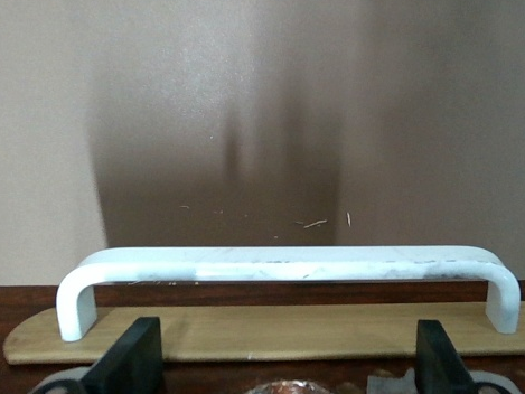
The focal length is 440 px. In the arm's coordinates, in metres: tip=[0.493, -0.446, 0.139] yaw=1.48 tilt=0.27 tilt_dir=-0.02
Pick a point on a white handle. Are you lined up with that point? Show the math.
White handle: pixel (290, 264)
Going straight down, the gripper lands at: (288, 331)
Error right in the image ~ 0.001 m
Error up in the image ~ 0.028 m
Image right, in the arm's axes = (cos(yaw), sin(yaw)) = (cos(1.48), sin(1.48)) = (0.091, 0.996)
Image up, in the arm's axes = (-sin(yaw), cos(yaw)) = (-0.996, 0.091)
Move = error right * image right + error up * image up = 0.001 * (0.091, 0.996) + 0.028 * (-0.996, 0.091) = (-0.028, 0.004) m
New position = tip + move = (0.493, -0.446) + (-0.028, 0.004) = (0.465, -0.442) m
Length of the move = sqrt((-0.028)**2 + 0.004**2) = 0.028 m
Lined up (within 0.02 m)? 0.028 >= 0.02, so no
